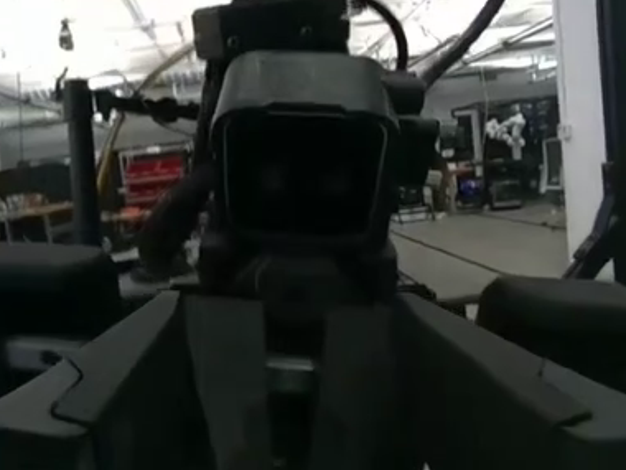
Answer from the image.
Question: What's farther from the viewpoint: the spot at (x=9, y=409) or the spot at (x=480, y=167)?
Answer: The spot at (x=480, y=167).

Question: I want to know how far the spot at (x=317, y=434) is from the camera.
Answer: Approx. 0.12 m.

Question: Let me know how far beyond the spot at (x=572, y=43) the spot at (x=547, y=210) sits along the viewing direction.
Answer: Approx. 1.68 m.

